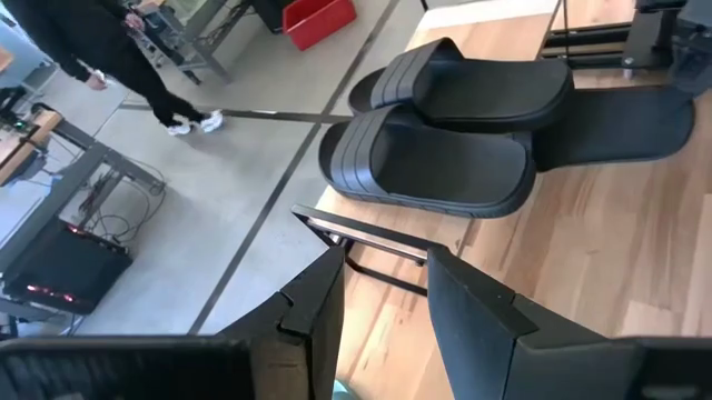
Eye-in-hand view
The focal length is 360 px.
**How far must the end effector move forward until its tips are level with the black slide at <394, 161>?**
around 11.4 in

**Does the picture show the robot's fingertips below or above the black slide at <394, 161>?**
below

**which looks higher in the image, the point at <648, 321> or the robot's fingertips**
the robot's fingertips

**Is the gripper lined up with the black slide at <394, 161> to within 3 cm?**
no

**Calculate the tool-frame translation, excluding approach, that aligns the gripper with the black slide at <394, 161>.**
right: 1.1 in, then down: 1.4 in

